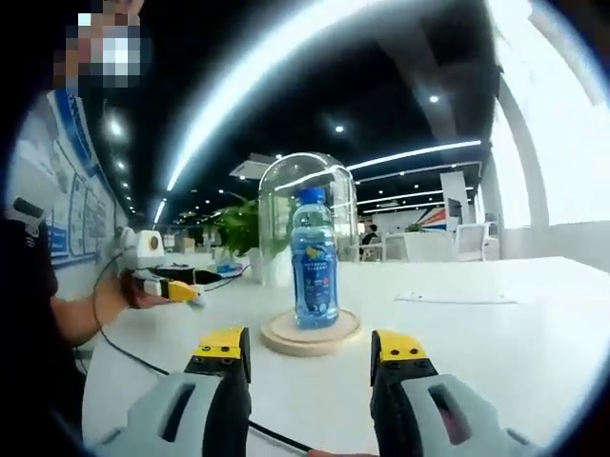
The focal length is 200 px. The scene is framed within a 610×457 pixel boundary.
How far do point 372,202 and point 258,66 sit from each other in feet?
14.62

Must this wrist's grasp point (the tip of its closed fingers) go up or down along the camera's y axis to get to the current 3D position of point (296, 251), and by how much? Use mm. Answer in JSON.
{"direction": "up", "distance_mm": 30}

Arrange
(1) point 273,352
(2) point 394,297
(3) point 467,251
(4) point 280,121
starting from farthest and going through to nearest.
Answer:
(4) point 280,121, (3) point 467,251, (2) point 394,297, (1) point 273,352

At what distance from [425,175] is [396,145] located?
72.41 inches

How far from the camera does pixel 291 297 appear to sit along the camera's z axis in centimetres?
50.4

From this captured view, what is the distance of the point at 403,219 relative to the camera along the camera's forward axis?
5127mm

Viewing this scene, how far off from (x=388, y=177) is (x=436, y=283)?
4922 mm

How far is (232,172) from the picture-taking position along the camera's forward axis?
4.08 metres

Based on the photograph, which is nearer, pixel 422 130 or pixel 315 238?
pixel 315 238

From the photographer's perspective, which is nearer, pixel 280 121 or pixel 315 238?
pixel 315 238

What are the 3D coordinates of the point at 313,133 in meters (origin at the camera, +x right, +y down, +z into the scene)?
(-0.004, -1.741, 3.196)

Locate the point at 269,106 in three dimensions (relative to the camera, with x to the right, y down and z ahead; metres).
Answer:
(-0.633, -1.843, 2.434)

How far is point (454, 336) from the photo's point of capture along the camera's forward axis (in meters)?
0.20

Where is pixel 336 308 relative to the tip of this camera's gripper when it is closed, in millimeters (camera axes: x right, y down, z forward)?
(25, 59, 164)

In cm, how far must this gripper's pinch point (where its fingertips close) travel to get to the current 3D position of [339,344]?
13.9

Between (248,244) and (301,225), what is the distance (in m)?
0.37

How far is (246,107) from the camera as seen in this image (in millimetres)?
2376

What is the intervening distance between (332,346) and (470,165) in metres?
5.43

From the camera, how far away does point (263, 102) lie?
2.34m

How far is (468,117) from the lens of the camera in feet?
7.36

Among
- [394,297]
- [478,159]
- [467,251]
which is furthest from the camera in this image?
[478,159]

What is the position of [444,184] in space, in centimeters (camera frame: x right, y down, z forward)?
(329.2, -125.4, 418.9)

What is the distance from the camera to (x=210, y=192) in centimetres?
501.0

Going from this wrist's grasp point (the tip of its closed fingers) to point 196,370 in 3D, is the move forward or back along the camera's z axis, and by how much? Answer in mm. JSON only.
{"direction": "back", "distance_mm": 73}

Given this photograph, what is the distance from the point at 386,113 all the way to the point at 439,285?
119.93 inches

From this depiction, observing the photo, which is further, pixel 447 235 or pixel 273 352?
pixel 447 235

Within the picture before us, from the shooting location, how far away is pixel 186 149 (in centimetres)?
293.4
